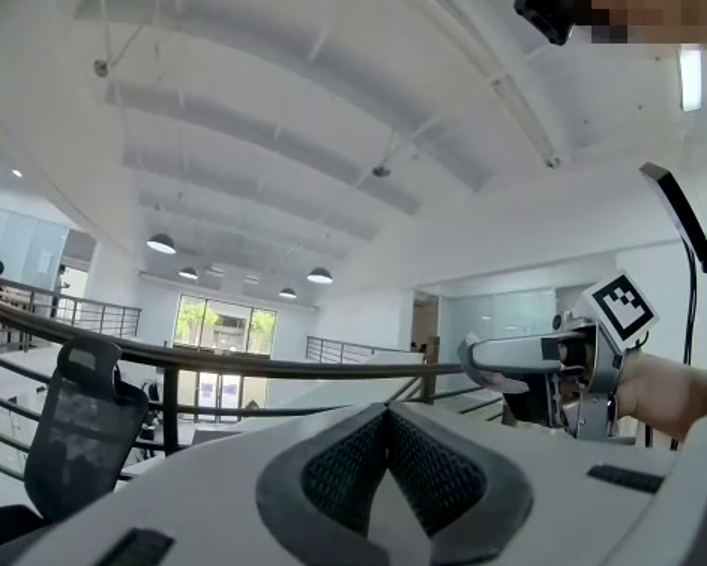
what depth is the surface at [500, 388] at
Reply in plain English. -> Depth: 0.17 meters.
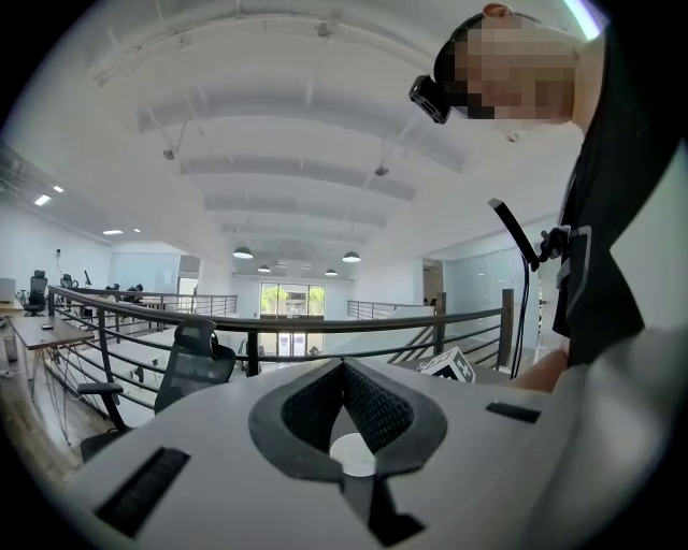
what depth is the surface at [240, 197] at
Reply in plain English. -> Depth: 3.84 meters.
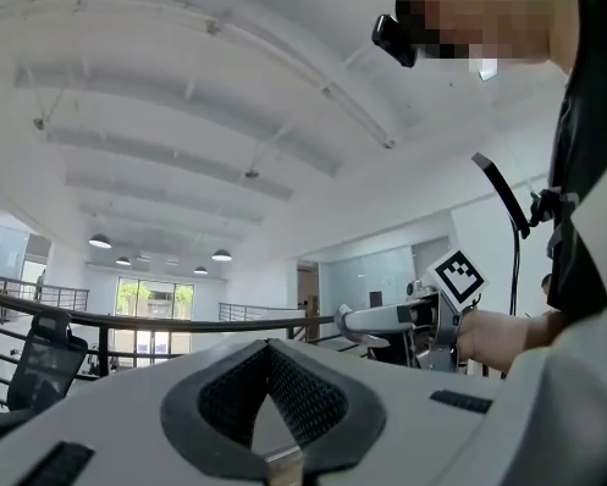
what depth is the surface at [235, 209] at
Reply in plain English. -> Depth: 5.07 meters.
